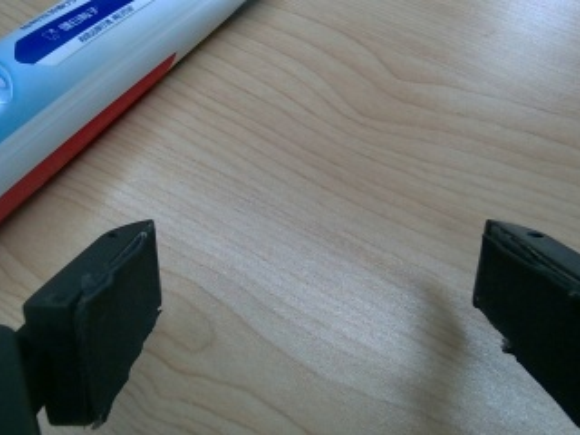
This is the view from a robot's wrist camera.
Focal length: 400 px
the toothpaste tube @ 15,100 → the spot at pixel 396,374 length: 5.1 inches.
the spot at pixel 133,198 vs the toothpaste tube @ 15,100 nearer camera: The toothpaste tube @ 15,100.
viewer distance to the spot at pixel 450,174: 5.3 inches.
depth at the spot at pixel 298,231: 4.9 inches.
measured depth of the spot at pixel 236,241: 4.8 inches.
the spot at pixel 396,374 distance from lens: 4.2 inches.
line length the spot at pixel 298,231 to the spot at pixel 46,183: 3.4 inches.
